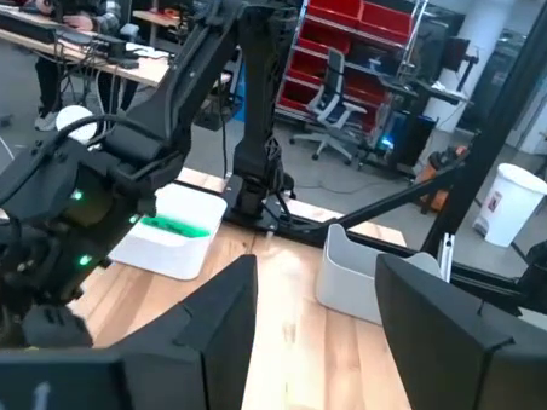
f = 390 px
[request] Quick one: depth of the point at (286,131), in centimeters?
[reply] 421.6
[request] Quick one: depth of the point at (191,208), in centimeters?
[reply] 67.0
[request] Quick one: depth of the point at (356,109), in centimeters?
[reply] 386.7
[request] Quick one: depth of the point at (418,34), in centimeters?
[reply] 377.6
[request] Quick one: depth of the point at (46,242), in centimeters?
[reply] 33.6
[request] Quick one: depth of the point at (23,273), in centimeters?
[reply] 33.8
